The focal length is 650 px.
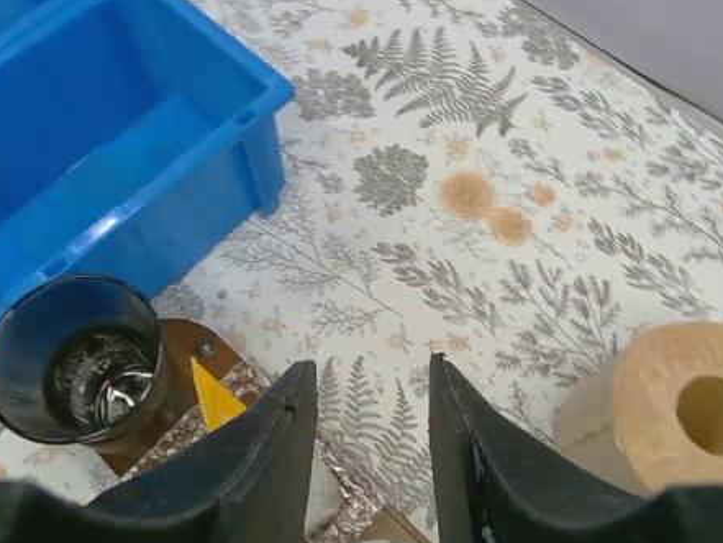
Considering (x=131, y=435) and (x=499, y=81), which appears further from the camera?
(x=499, y=81)

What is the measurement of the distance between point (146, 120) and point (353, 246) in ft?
0.645

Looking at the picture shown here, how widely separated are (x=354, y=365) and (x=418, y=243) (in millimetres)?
103

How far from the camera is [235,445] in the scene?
0.306 ft

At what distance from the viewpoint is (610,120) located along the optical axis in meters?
0.517

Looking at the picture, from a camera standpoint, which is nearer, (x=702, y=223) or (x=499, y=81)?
(x=702, y=223)

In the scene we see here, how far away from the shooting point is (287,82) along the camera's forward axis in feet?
1.288

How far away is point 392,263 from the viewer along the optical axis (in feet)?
1.532

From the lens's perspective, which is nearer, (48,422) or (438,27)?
(48,422)

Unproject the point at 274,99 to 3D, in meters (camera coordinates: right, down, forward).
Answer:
(-0.051, -0.102, 0.388)

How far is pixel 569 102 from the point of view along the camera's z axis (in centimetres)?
52.4

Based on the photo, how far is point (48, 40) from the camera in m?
0.412

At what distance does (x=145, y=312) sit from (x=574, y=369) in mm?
282

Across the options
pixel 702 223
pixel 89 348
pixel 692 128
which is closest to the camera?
pixel 89 348

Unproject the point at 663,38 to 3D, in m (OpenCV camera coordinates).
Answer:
(0.248, -0.191, 0.524)

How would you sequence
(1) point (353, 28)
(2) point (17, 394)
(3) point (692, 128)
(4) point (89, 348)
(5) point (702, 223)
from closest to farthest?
1. (2) point (17, 394)
2. (4) point (89, 348)
3. (5) point (702, 223)
4. (3) point (692, 128)
5. (1) point (353, 28)

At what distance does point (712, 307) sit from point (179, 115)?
0.427m

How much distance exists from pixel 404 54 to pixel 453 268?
0.198 meters

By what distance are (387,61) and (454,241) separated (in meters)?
0.174

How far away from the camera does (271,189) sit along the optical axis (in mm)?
454

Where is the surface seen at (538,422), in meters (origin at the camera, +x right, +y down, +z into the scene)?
(0.117, 0.100, 0.420)

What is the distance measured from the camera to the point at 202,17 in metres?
0.414

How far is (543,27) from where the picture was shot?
21.92 inches
